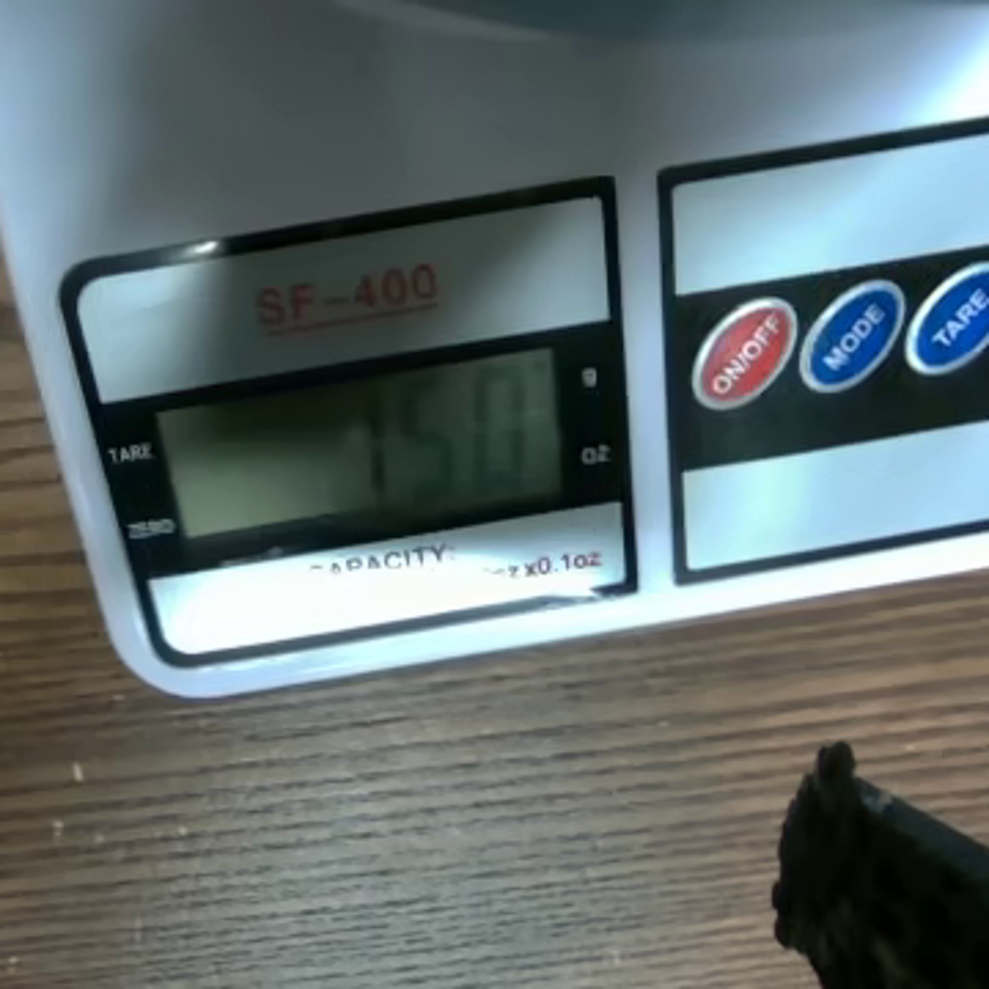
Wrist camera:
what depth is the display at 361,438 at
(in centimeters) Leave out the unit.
11.6

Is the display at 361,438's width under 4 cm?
Yes

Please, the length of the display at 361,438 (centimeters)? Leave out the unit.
5.0

